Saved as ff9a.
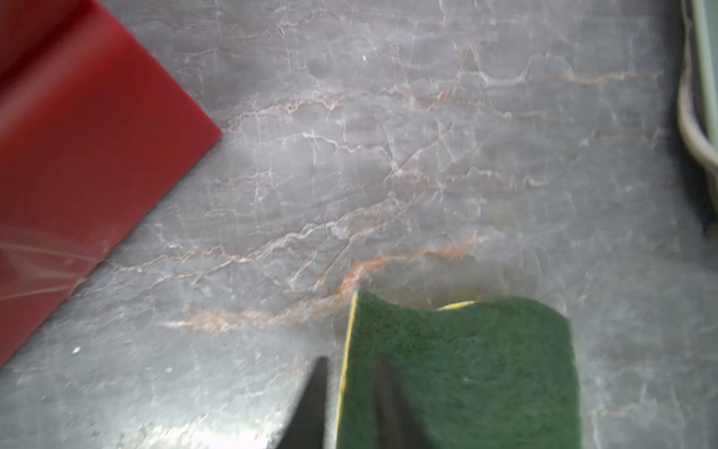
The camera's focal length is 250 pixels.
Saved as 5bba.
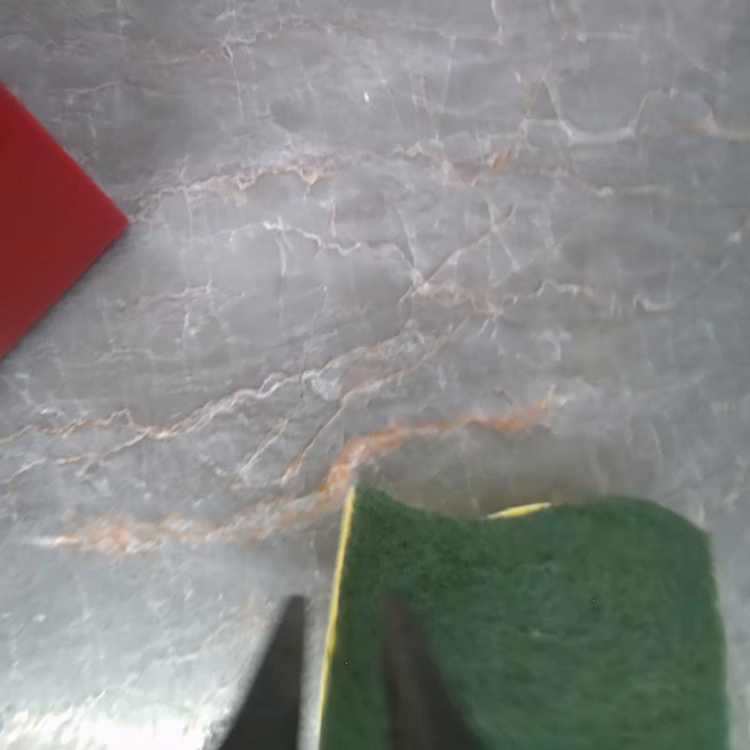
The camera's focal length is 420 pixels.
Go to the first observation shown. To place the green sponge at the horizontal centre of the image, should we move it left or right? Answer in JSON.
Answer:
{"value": "left"}
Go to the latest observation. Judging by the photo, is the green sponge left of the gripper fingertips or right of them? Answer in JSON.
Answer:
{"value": "right"}
